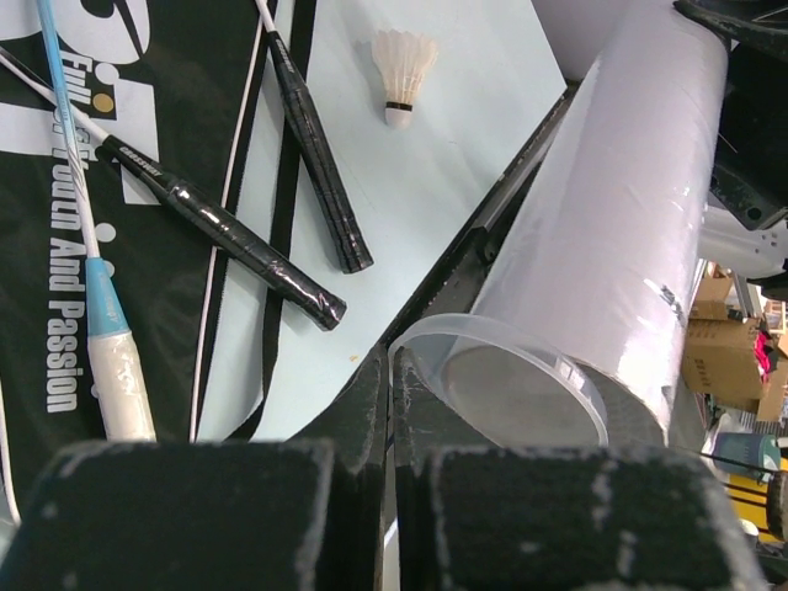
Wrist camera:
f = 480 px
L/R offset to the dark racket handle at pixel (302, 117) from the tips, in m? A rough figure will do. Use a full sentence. The arm's lateral step to align the jaws with the dark racket handle at pixel (302, 117) is 0.08 meters to the left.
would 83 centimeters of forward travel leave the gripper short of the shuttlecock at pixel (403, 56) No.
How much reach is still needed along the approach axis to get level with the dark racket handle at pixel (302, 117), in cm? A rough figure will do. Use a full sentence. Measured along the approach axis, the fingertips are short of the dark racket handle at pixel (302, 117) by 29 centimeters.
